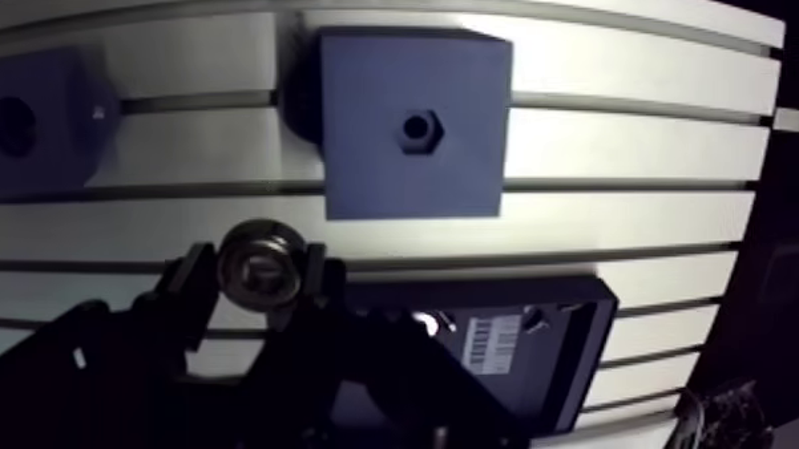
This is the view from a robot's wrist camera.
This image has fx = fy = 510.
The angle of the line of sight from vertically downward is 27°.
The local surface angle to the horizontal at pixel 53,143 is 3°.
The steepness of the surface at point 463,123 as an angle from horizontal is 0°.
